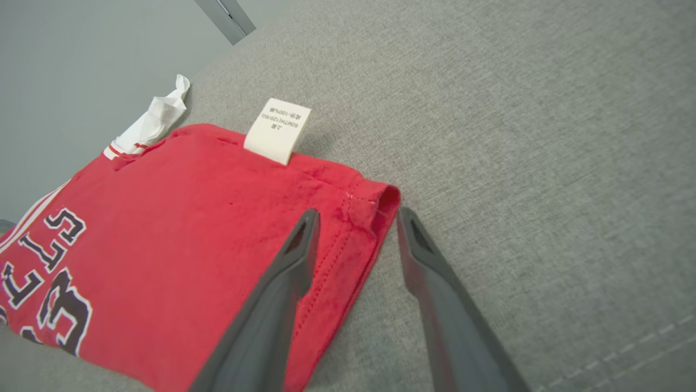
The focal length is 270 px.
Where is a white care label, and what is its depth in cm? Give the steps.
Position in the image: (279, 124)
Opposite edges: (264, 155), (288, 102)
Apparent size = √((288 − 264)² + (155 − 102)²) = 58 px
Physical size ≈ 3.1 cm
Distance from the camera = focal length × physical size ÷ apparent size = 270 × 3.1 ÷ 58 = 14.4 cm
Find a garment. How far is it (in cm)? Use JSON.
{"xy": [138, 252], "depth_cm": 16.3}
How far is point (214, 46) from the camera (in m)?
0.636
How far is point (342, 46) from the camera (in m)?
0.197
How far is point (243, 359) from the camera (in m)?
0.059
